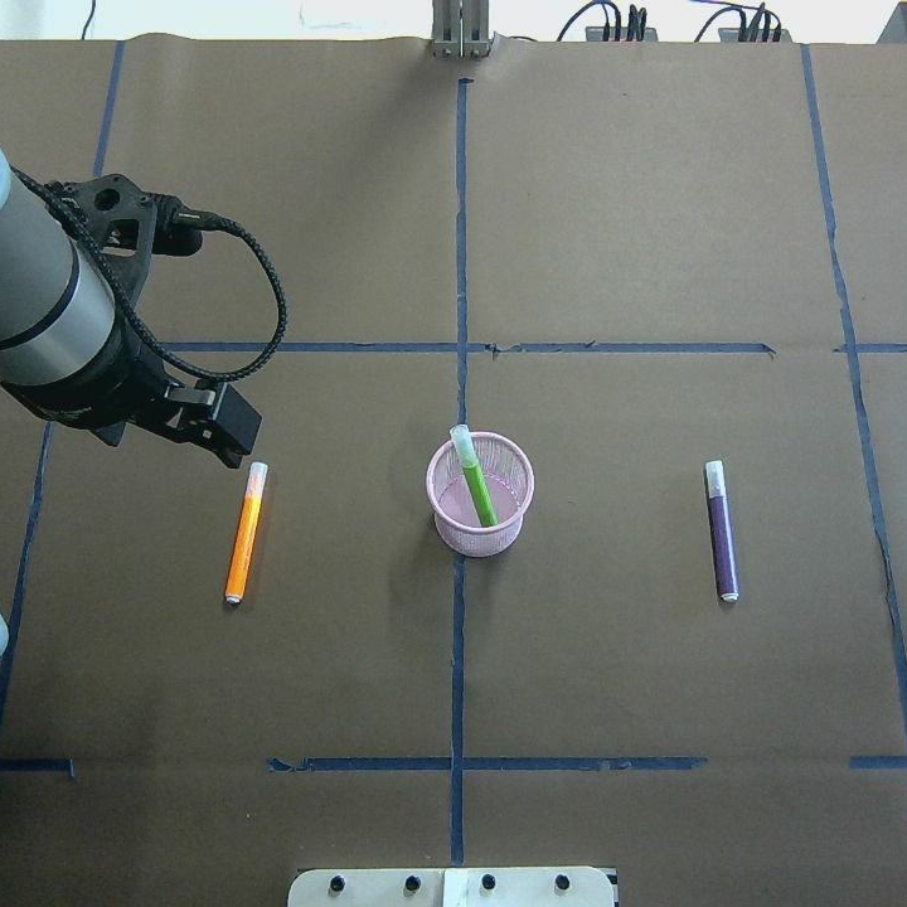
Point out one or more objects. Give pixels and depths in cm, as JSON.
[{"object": "green highlighter pen", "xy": [461, 439], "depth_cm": 75.2}, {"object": "purple highlighter pen", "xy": [723, 539], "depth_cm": 81.8}, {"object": "aluminium frame post", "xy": [460, 28], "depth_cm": 99.2}, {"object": "orange highlighter pen", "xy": [256, 480], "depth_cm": 84.1}]
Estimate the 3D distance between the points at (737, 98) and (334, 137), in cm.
46.5
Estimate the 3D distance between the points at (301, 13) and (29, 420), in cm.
67.7
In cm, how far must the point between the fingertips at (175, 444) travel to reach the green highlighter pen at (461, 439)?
23.7
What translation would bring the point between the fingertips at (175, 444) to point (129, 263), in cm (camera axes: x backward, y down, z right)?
14.7, -9.6, 2.6
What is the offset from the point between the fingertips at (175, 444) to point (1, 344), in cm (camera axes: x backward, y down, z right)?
21.5, -4.4, -0.6
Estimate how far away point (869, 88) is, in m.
1.02
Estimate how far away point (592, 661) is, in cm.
78.9
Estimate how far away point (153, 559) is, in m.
0.82
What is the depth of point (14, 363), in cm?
42.8
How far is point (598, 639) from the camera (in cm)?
79.4
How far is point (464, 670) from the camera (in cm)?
78.4
